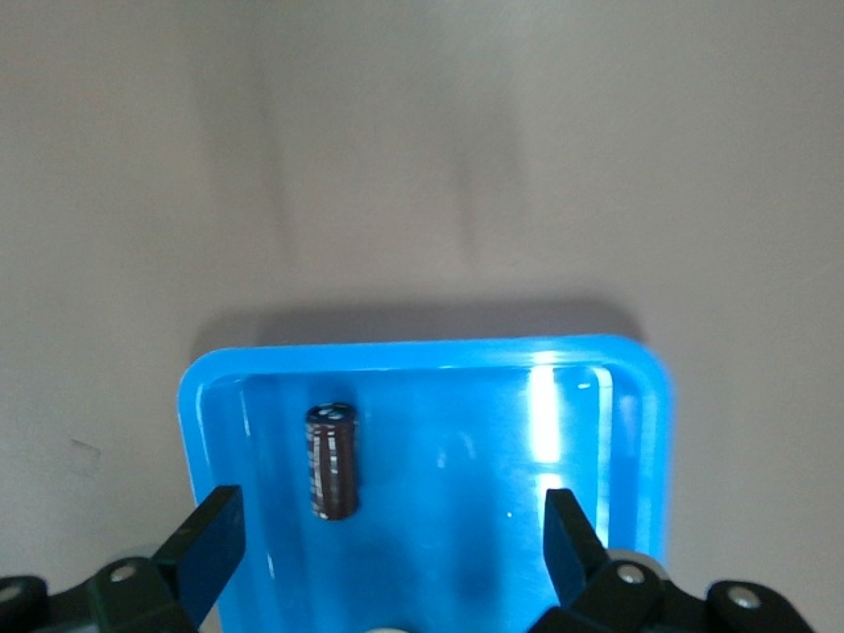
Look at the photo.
the dark brown cylindrical capacitor at (x=330, y=422) real-world length: 7 cm
distance from camera to the dark brown cylindrical capacitor at (x=330, y=422): 28 cm
